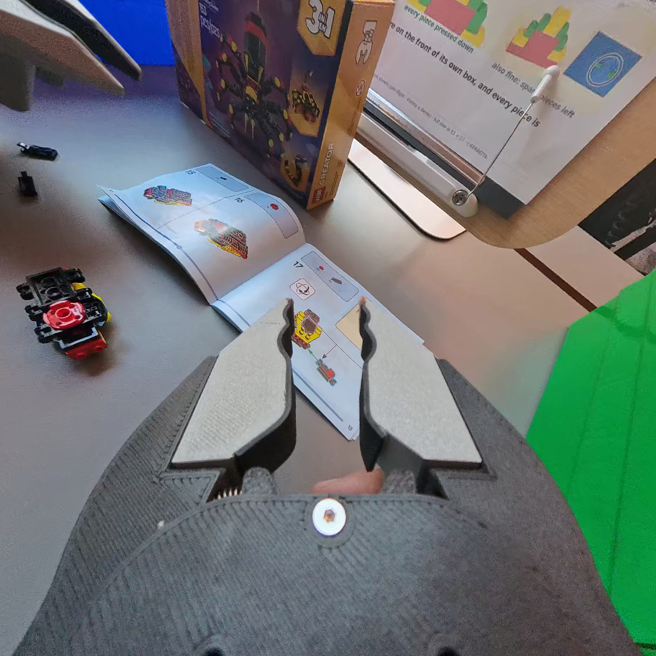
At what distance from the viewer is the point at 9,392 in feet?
0.46

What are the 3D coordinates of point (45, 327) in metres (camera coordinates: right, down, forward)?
(-0.145, 0.000, 0.141)

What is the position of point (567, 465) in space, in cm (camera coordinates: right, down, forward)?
(13.3, 7.6, 15.3)

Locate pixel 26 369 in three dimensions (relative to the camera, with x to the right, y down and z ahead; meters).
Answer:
(-0.161, 0.022, 0.147)

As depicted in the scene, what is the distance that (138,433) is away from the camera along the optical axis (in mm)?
68

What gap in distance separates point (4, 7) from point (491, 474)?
0.27 meters

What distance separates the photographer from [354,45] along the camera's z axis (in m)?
0.17

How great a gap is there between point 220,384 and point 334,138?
221mm

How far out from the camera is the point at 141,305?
0.594ft

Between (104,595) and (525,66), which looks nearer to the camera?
(104,595)

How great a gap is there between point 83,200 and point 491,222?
0.32 metres

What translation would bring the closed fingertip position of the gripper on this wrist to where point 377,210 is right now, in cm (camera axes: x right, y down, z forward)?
(5.4, -11.3, 14.7)

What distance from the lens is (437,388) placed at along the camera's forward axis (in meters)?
0.08

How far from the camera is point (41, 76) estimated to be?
182mm

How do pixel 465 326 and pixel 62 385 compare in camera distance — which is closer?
pixel 62 385

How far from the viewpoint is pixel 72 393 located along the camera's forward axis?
147 mm

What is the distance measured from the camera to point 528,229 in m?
0.22

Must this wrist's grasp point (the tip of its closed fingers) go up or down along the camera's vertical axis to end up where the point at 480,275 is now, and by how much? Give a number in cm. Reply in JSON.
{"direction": "up", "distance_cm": 4.1}

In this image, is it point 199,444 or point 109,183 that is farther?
point 109,183

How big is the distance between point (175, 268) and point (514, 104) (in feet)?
0.91

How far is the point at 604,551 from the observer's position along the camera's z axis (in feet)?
0.35

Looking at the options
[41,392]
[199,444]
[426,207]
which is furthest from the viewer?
[426,207]

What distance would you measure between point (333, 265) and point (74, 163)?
22.5 cm

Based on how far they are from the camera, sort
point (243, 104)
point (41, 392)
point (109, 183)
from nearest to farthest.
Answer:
point (41, 392), point (109, 183), point (243, 104)

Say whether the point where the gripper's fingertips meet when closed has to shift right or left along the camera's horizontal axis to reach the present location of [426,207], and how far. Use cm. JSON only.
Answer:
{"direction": "right", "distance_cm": 11.6}

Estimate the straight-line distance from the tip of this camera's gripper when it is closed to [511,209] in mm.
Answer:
176

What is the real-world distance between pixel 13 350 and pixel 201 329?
0.307 feet
